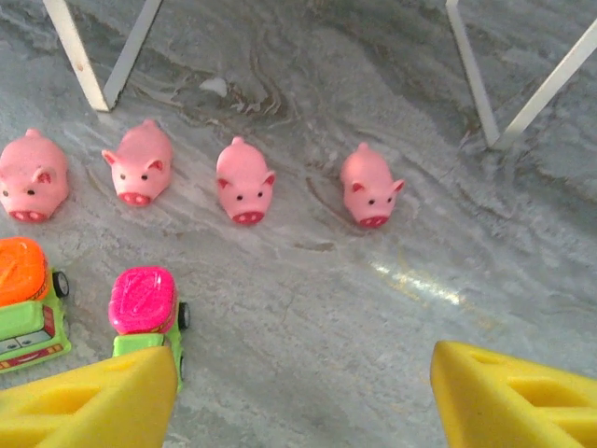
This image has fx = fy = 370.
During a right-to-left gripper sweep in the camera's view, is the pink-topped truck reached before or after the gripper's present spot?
after
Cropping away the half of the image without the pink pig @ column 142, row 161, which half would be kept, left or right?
left
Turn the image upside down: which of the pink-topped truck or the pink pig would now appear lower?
the pink pig
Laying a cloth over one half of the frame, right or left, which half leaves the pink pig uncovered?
right
